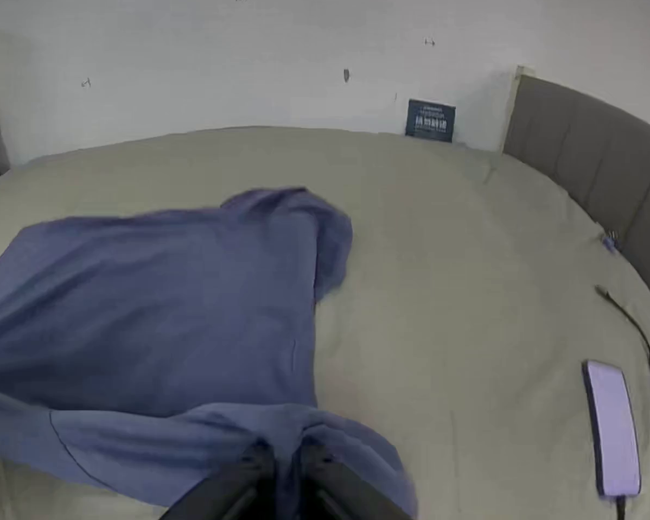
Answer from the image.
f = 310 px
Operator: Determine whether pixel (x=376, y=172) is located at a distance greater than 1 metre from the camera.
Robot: No
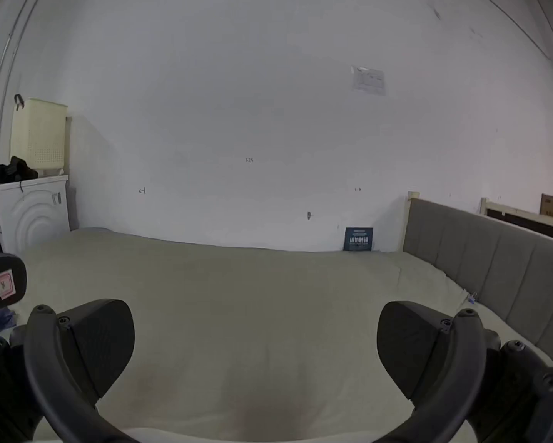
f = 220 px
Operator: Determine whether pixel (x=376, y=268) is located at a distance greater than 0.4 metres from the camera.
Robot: Yes
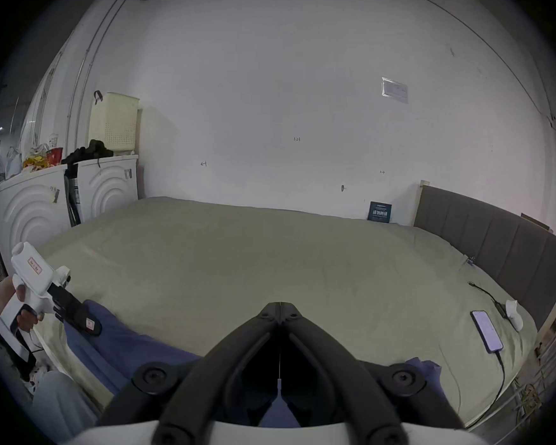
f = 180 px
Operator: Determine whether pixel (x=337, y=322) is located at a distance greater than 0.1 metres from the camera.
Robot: Yes
